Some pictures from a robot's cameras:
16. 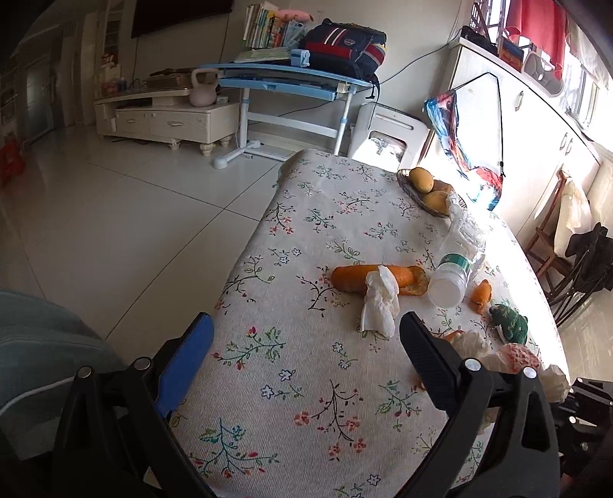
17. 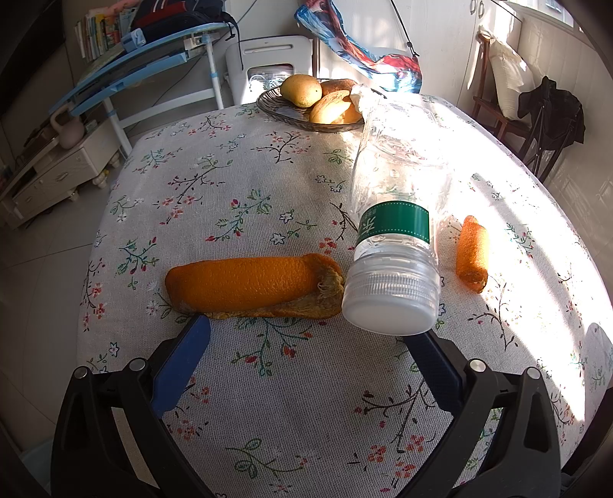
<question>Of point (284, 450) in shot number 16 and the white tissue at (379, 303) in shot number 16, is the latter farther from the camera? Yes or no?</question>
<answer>Yes</answer>
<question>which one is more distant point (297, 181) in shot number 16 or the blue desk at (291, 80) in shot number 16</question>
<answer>blue desk at (291, 80) in shot number 16</answer>
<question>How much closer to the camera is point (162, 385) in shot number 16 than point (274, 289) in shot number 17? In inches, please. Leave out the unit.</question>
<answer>1.8</answer>
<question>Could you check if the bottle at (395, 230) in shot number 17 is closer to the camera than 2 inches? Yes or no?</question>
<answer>No</answer>
